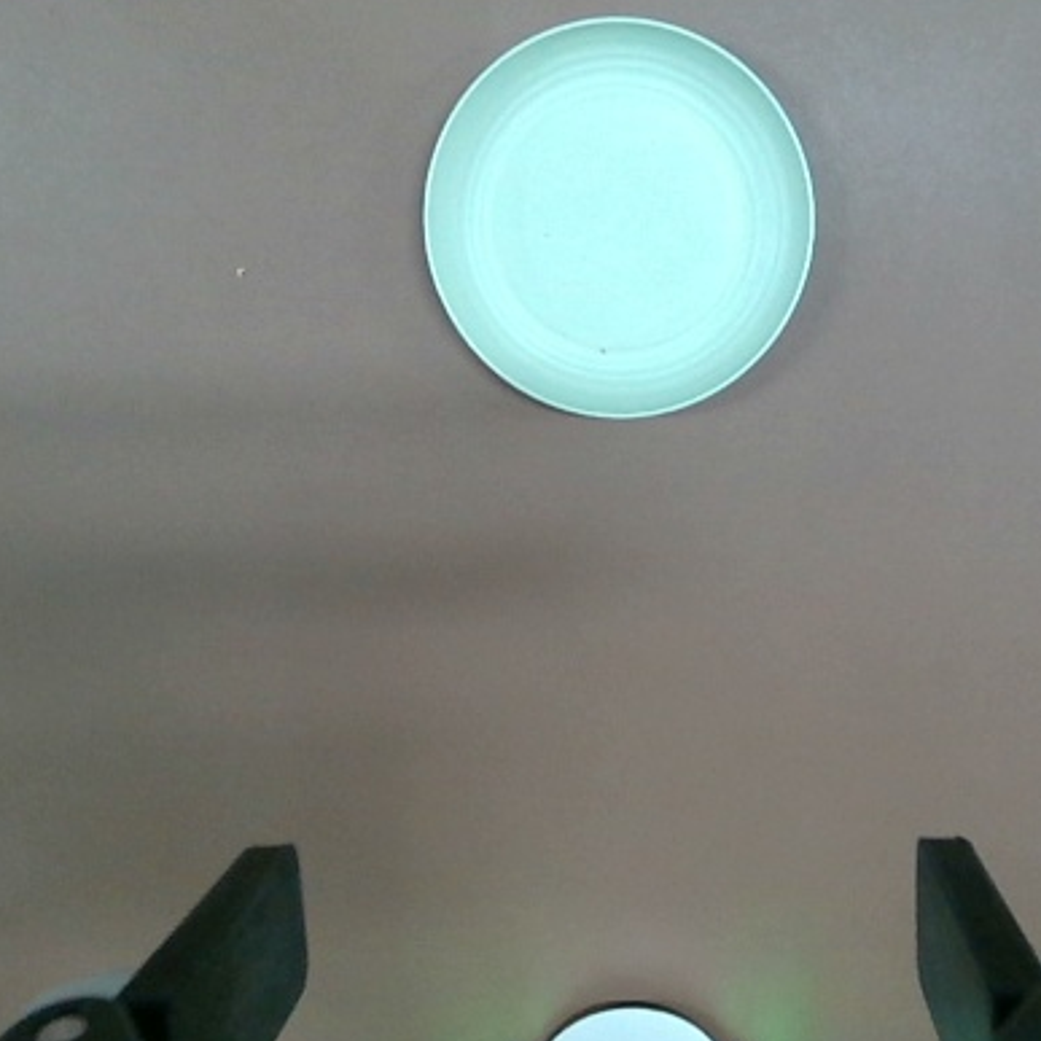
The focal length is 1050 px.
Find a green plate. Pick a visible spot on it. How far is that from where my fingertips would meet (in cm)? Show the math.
Where the fingertips would meet: pixel (610, 859), depth ≈ 16.4 cm
Green plate: pixel (622, 205), depth ≈ 61.8 cm
Forward = object depth - fingertip depth = 61.8 - 16.4 = 45.4 cm
Right of the fingertips ≈ -2.3 cm
Down from the fingertips ≈ -22.3 cm
Distance = sqrt(forward^2 + right^2 + down^2) = sqrt(45.4^2 + (-2.3)^2 + (-22.3)^2) = 50.6 cm
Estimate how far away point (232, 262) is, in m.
0.622
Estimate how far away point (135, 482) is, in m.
0.652
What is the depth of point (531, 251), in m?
0.621
